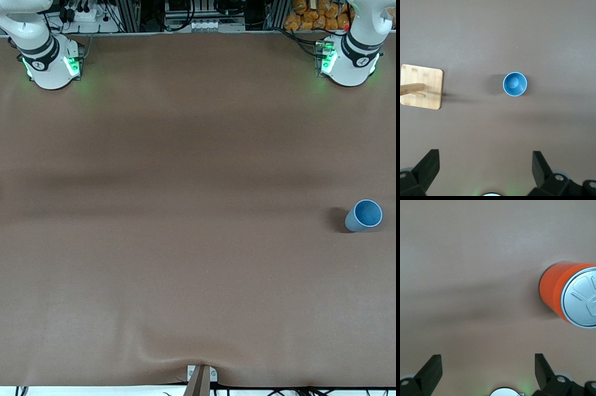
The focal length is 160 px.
What depth would a depth sensor at the camera report for the cup at (515, 84)? Use centimeters.
61.9 cm
Say the depth of the spot at (493, 59). Use centimeters.
60.9 cm
What is the distance between the camera and the spot at (529, 139)? Use centimeters.
66.2 cm
Measure how far the spot at (588, 103) and the cup at (515, 84) are from each other. Use centimeters.
30.5 cm
